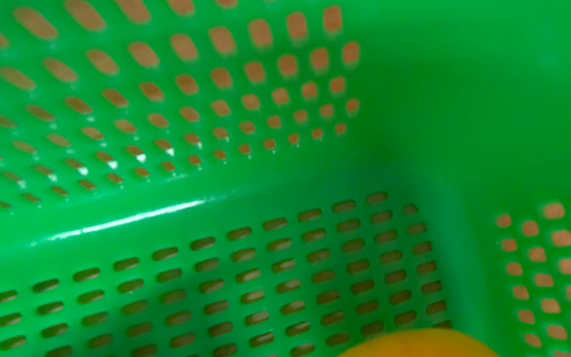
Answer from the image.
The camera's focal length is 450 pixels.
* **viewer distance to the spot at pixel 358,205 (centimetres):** 15.1
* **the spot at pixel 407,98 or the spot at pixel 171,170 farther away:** spot at pixel 171,170
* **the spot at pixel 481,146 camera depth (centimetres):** 11.5
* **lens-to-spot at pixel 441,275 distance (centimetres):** 14.4
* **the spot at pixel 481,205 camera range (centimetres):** 13.3
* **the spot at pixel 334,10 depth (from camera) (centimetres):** 9.2
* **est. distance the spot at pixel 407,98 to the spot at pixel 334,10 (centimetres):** 3.6
